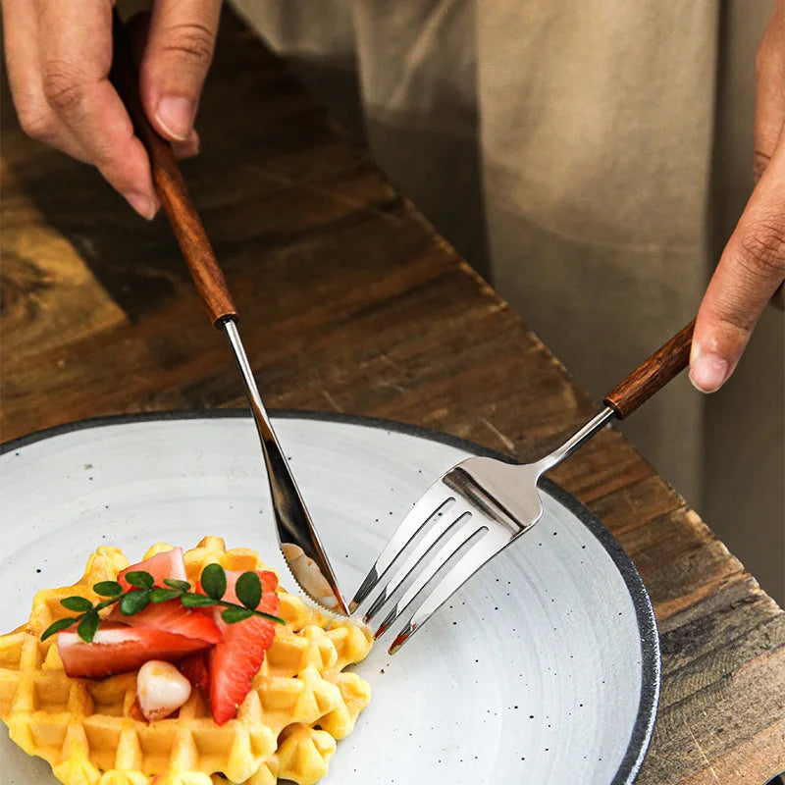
Operator: From the camera's point of view, is the wooden knife handle at (x=172, y=187) or the green herb sprig at (x=163, y=596) farther away? Use a full sentence.
Robot: Of the green herb sprig at (x=163, y=596) and the wooden knife handle at (x=172, y=187), the one sitting further away is the wooden knife handle.
Operator: At what distance from the camera does the surface at (x=159, y=500) appear? Use a full sentence.
Robot: The camera is separated from the surface at (x=159, y=500) by 54.9cm.
Operator: What's the camera's distance to the sliced strawberry at (x=122, y=650)? Use a full sentence.
Robot: Along the camera's viewing axis, the sliced strawberry at (x=122, y=650) is 46.3cm out.
Operator: So how far away from us is the fork tine at (x=447, y=585) in this picture? Use a full sentence.
Robot: The distance between the lens and the fork tine at (x=447, y=585) is 49.9cm.
Operator: Please report the distance between the lens and the strawberry slice at (x=239, y=651). Use a full sentence.
Robot: The strawberry slice at (x=239, y=651) is at a depth of 46.6cm.
